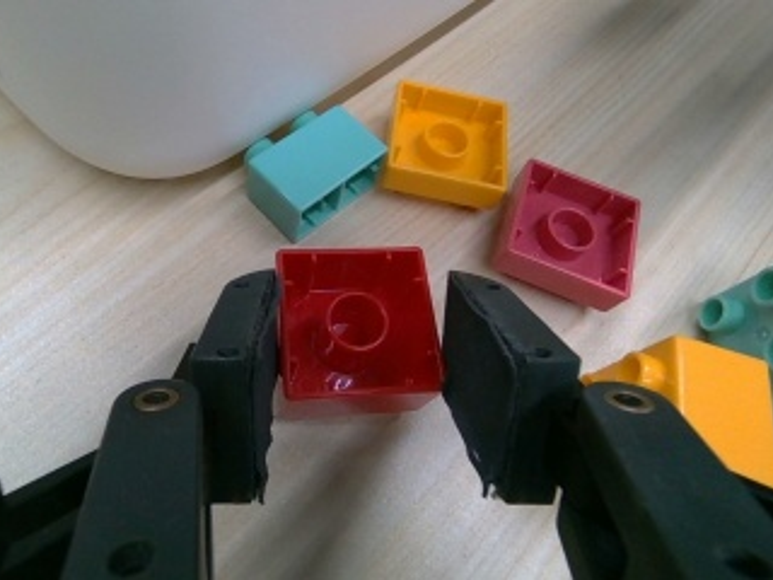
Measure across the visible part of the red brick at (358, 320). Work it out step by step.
Physical size ≈ 2.7 cm
Edge pixels: (357, 250), (360, 400)
Size in pixels = √((360 - 357)² + (400 - 250)²) = 150 px
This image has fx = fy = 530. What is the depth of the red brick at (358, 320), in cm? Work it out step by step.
Depth = focal length × physical size / size in pixels = 530 × 2.7 / 150 = 9.5 cm
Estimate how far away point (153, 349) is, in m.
0.12
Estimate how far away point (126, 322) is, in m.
0.12
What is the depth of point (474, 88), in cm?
16.9
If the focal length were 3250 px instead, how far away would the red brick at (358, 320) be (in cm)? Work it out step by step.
Depth = focal length × physical size / size in pixels = 3250 × 2.7 / 150 = 58.5 cm
